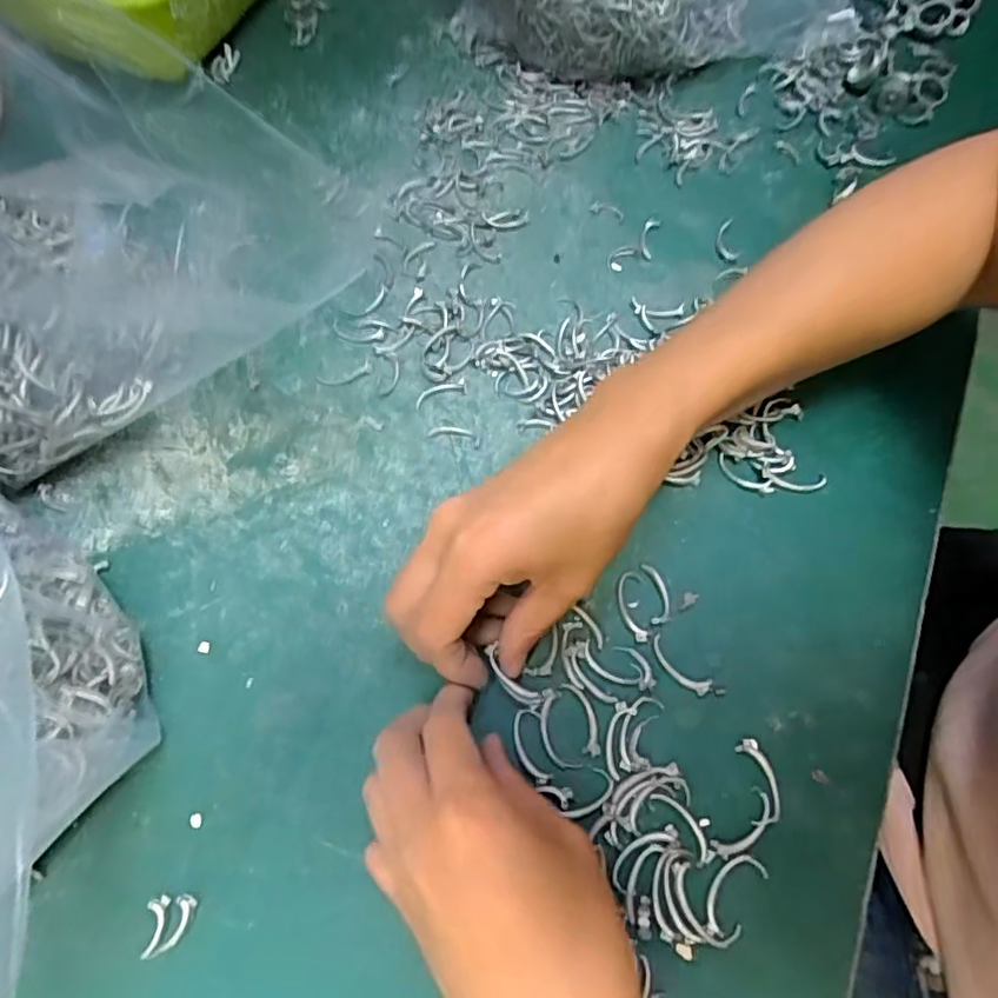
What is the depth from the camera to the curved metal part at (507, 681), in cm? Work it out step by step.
Opposite edges: (485, 646), (532, 702)
True span parallel to the image plane: about 3.1 cm
Apparent span = sqrt((532 - 485)^2 + (702 - 646)^2) = 73 px
Focal length: about 680 px
Distance = focal length * true span / apparent span = 680 * 3.1 / 73 = 28.9 cm
